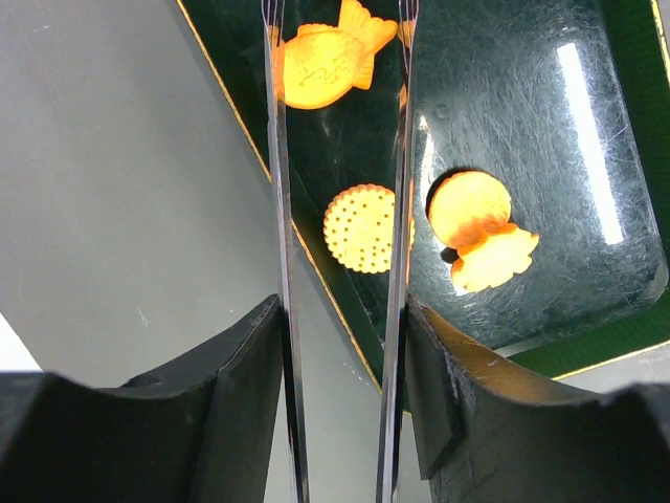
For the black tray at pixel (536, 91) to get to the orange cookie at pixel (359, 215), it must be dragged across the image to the left.
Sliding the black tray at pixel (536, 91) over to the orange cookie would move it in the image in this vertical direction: down.
